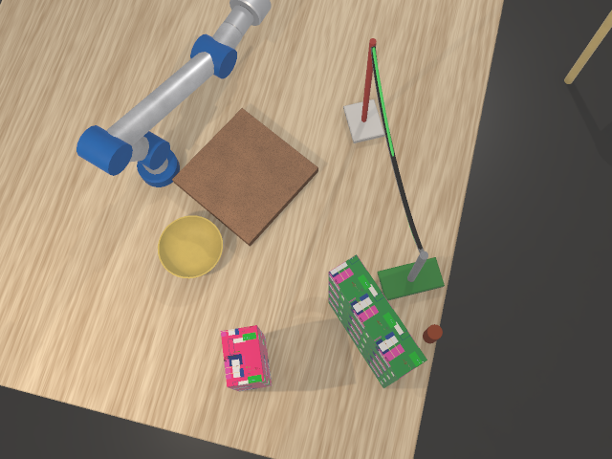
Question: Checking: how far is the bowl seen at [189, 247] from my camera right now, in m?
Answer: I'd estimate 1.34 meters.

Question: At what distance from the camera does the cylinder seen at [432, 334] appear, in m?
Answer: Somewhere near 1.20 meters.

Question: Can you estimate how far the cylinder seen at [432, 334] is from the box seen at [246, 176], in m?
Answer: Roughly 0.51 meters in a straight line.

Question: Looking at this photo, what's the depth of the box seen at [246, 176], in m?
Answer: It's roughly 1.36 meters from the lens.

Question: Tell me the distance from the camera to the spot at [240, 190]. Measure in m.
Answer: Somewhere near 1.35 meters.

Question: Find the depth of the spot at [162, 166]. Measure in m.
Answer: 1.34 meters from the camera.

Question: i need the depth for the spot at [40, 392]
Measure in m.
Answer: Close to 1.26 meters.

